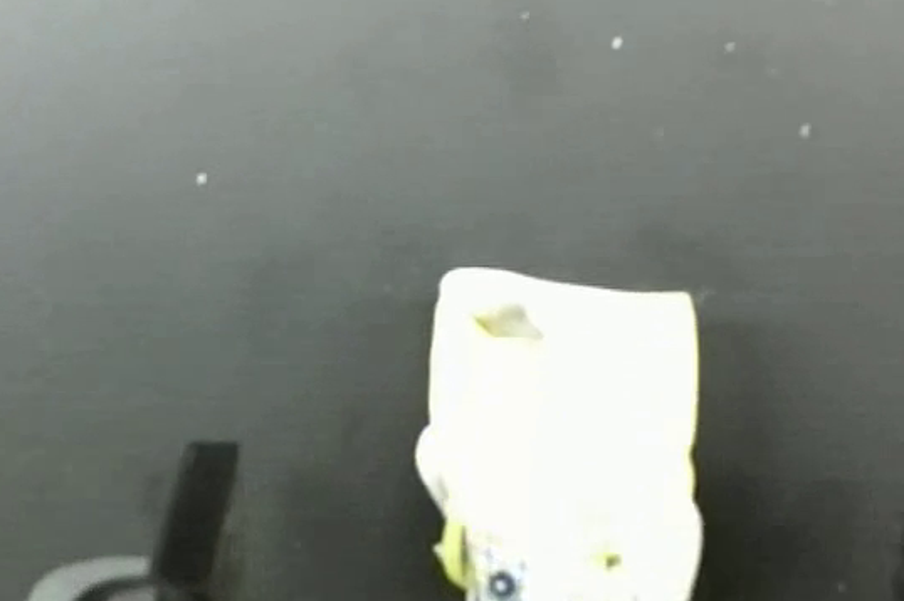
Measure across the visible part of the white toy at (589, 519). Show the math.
Real size: about 3.5 cm
Edge pixels: (447, 522), (699, 517)
Apparent size = sqrt((699 - 447)^2 + (522 - 517)^2) = 252 px
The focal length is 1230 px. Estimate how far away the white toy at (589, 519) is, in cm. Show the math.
Depth = focal length * real size / apparent size = 1230 * 3.5 / 252 = 17.1 cm
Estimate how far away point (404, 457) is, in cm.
19.7
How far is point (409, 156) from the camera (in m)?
0.187
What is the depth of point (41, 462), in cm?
20.9
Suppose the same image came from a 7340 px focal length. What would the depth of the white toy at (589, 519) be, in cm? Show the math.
Depth = focal length * real size / apparent size = 7340 * 3.5 / 252 = 101.9 cm
